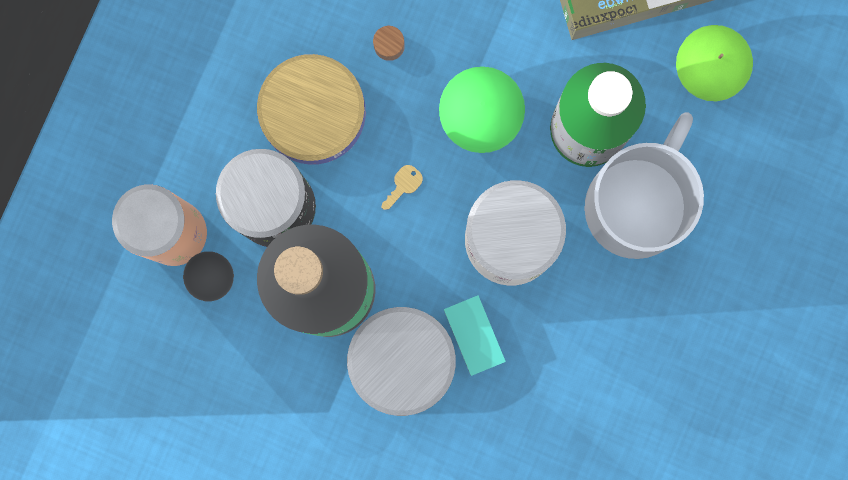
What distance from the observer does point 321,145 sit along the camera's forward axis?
1.41m

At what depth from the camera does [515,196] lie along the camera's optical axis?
1.33m

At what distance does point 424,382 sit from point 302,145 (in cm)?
20.9

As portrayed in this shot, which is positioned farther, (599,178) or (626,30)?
(626,30)

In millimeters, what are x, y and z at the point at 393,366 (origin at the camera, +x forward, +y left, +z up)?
(1397, 24, -99)

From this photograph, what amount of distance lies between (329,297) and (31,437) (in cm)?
35.3

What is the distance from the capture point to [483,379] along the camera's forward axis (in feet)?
4.69

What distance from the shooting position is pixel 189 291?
141.0 cm

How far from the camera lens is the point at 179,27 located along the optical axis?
4.765 feet

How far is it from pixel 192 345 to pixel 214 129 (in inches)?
6.88

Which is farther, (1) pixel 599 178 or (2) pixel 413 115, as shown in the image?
(2) pixel 413 115

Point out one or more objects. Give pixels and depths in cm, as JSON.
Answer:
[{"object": "can", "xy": [264, 195], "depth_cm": 131.9}]

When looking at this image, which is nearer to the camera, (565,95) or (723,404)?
(565,95)

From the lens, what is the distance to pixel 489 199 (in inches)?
52.34

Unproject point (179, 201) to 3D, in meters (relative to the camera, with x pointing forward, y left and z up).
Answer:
(1.315, 0.179, 0.028)

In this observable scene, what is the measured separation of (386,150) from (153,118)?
190 millimetres

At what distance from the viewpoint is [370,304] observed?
4.584 ft

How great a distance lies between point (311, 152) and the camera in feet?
4.62
